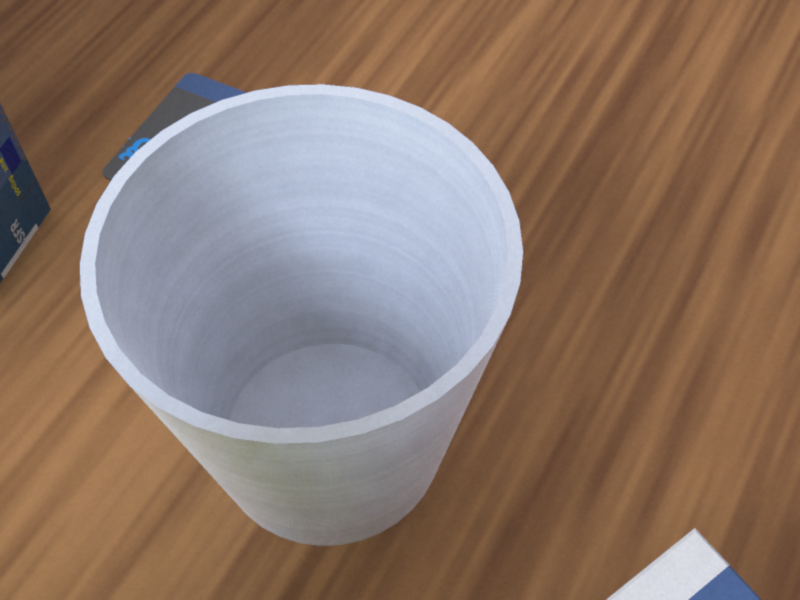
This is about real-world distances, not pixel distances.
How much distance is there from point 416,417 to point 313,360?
0.350ft

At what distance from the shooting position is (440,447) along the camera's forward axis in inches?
8.85

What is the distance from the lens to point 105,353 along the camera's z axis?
0.187 metres

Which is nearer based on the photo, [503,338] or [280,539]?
[280,539]

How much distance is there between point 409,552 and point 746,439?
0.100 m

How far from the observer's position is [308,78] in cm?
35.4

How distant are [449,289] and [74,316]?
12.4 cm

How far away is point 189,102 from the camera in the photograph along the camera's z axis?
0.347m

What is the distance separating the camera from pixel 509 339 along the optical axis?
29.5cm

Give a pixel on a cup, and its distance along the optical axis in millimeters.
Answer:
(306, 297), 273 millimeters

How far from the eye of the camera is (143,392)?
0.598ft

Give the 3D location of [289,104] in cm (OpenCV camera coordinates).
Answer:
(-2.5, -4.4, 22.5)

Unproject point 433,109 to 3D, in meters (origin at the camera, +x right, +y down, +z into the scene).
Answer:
(0.012, -0.066, 0.346)

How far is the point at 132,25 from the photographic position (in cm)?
37.0

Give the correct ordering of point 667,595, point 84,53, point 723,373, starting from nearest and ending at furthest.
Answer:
point 667,595 → point 723,373 → point 84,53

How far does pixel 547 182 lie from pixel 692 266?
5.4cm

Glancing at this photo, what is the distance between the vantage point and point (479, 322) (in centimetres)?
22.1

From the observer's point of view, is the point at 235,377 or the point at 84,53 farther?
the point at 84,53
